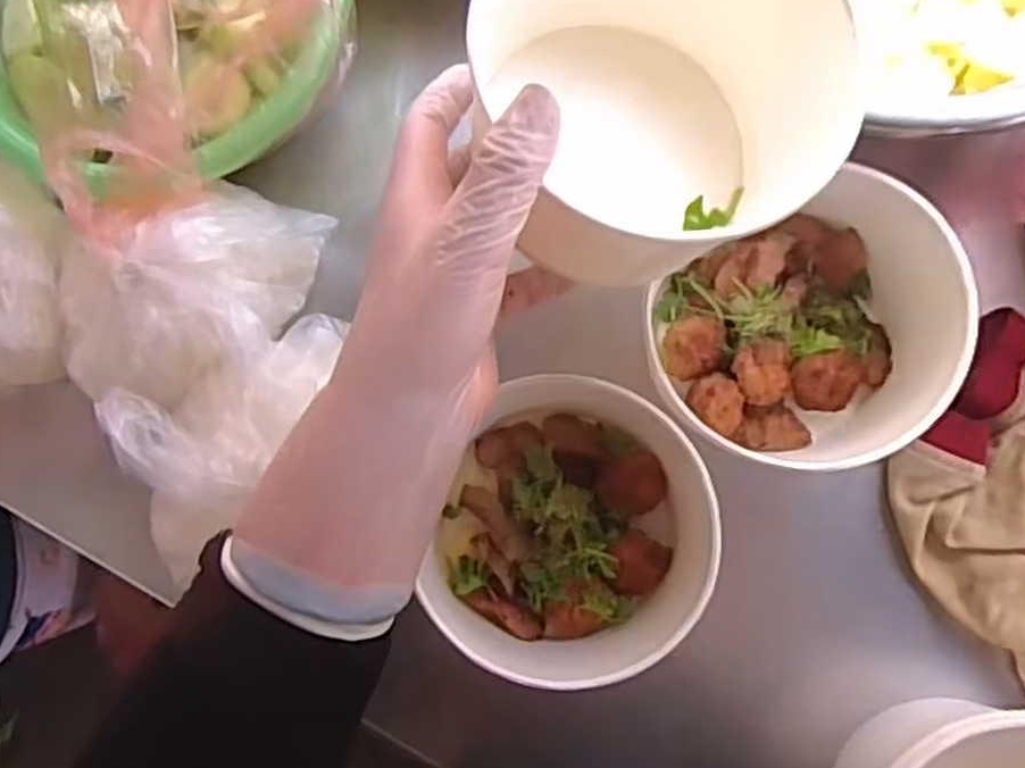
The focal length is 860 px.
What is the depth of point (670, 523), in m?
0.379
